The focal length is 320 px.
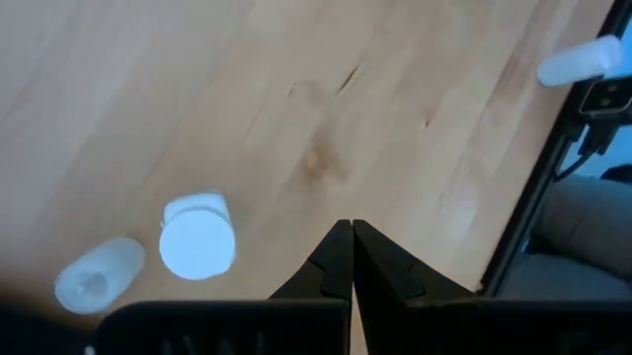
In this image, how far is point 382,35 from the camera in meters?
0.289

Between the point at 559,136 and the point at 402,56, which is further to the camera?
the point at 559,136

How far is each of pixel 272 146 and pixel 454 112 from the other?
185 millimetres

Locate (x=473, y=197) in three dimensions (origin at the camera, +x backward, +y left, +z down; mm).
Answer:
(-329, -160, 17)

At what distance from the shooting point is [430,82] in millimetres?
306

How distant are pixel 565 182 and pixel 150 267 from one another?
432 millimetres

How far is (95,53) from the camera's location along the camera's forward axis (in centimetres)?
22.7

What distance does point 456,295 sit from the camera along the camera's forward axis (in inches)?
2.31

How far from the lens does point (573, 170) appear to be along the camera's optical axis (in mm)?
346

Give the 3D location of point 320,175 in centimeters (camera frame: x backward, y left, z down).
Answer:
(-28.0, -0.1, -0.5)

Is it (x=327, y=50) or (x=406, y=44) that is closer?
(x=327, y=50)

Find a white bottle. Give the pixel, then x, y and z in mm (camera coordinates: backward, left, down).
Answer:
[197, 237], at (-174, 67, 31)

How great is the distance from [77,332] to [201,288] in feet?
0.298

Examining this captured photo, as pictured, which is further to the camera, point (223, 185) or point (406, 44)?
point (406, 44)

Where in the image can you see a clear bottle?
(99, 276)

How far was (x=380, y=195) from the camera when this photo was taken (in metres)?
0.298

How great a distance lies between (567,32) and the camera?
1.158 feet

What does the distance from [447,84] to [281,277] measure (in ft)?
0.790

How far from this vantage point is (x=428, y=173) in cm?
31.1
